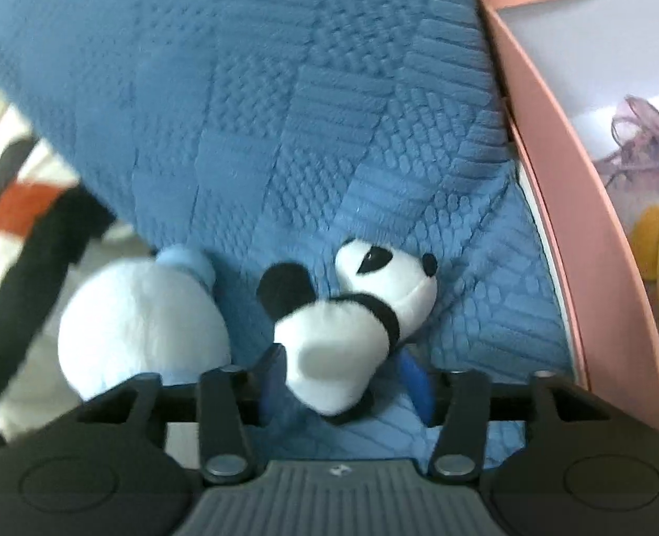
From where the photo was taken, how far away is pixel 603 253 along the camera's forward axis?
94 millimetres

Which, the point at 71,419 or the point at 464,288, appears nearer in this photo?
the point at 71,419

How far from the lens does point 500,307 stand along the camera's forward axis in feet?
0.666

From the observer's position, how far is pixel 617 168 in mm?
174

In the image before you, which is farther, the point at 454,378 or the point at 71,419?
the point at 454,378

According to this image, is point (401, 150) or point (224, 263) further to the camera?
point (224, 263)

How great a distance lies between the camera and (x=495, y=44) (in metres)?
0.184

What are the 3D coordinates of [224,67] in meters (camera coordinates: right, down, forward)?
(-0.067, -0.126, 0.217)

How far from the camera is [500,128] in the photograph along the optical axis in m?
0.216

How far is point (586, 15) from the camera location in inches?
6.61

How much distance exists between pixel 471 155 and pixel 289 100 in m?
0.120

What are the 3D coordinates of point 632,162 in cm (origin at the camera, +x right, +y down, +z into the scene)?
(16.9, -6.0, 16.5)

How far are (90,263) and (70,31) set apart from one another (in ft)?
0.719

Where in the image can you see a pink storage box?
(571,250)

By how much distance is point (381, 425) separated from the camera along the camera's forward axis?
20.5cm

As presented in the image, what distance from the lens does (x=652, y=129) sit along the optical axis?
6.14 inches

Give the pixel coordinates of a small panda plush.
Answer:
(350, 323)

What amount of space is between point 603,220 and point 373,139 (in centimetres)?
17.6

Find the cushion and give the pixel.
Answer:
[282, 120]

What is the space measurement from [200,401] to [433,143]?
207mm
